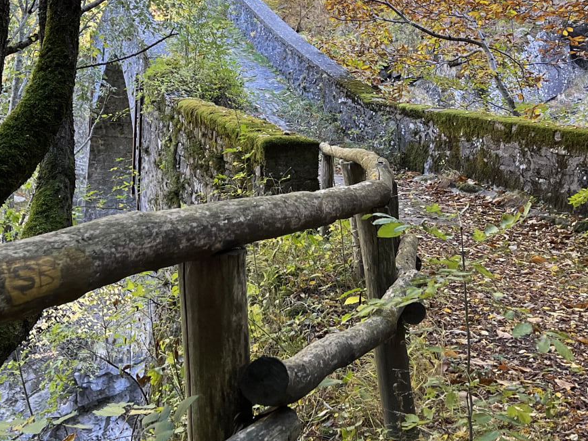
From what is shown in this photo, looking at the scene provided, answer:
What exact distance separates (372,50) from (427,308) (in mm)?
10473

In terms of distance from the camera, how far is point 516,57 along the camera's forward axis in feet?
39.9

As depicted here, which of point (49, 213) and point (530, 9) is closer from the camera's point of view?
point (49, 213)

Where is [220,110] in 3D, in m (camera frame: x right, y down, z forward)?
(-0.83, -1.23, 7.52)

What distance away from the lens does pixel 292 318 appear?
447cm

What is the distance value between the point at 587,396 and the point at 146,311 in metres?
4.33

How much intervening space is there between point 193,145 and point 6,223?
2.26 metres

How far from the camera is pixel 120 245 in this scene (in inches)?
59.4

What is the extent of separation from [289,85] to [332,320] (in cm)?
859

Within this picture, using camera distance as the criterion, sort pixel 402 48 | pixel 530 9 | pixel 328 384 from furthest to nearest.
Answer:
pixel 402 48 > pixel 530 9 > pixel 328 384

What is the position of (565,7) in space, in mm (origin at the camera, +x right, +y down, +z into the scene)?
(2840, -2256, 7299)

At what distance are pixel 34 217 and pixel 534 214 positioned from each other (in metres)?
4.71

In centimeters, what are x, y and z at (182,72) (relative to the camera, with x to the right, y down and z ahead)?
(-166, -219, 991)

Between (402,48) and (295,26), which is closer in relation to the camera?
(402,48)

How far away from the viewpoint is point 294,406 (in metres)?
3.42

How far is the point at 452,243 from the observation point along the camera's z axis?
5.81 m

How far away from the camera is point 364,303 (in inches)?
127

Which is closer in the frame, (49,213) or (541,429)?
(541,429)

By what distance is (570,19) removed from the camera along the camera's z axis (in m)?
8.21

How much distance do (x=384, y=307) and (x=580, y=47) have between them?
14547mm

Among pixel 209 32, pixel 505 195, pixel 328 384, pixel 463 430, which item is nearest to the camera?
pixel 463 430

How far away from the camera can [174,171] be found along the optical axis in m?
8.77

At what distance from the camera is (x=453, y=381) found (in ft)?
12.0
